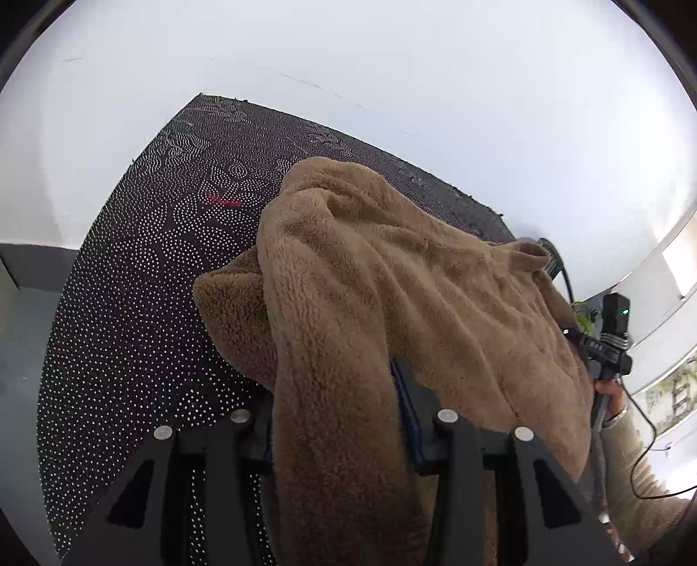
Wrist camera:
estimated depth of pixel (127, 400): 8.1 centimetres
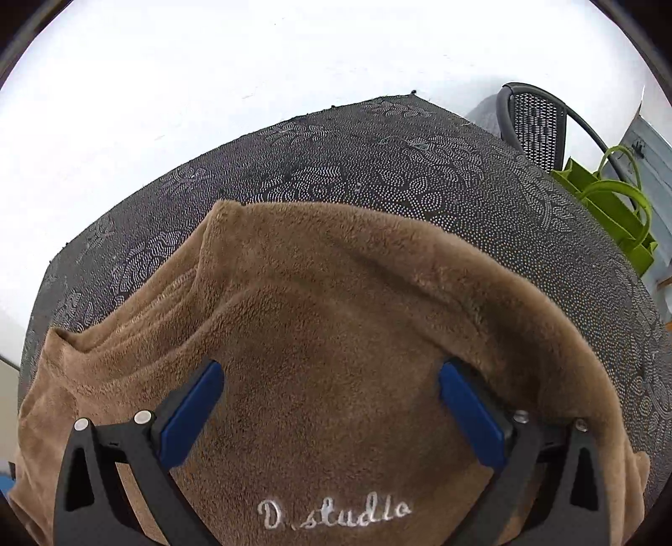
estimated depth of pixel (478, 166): 21.3 centimetres
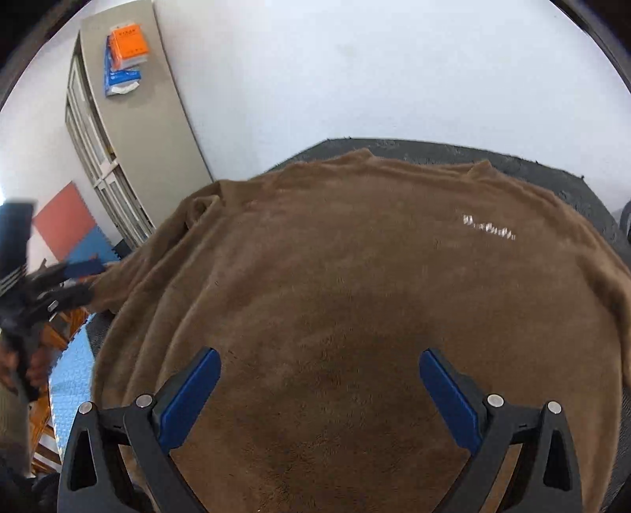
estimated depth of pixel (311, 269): 21.7 centimetres
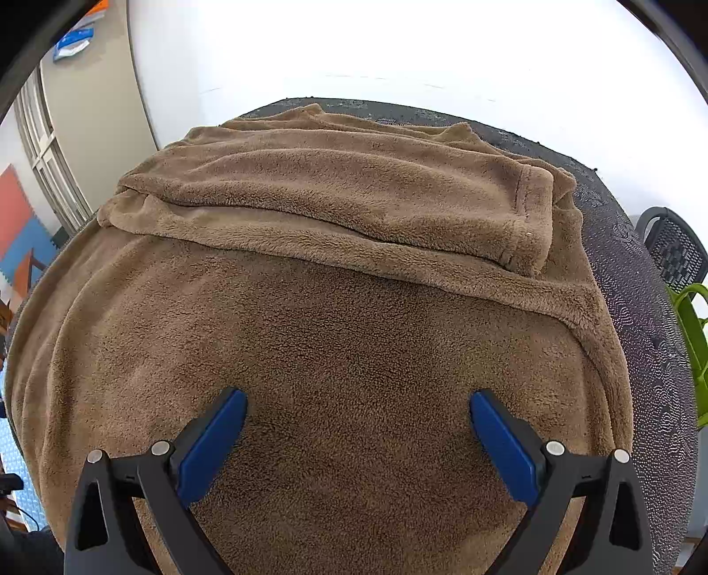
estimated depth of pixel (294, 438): 9.3 centimetres
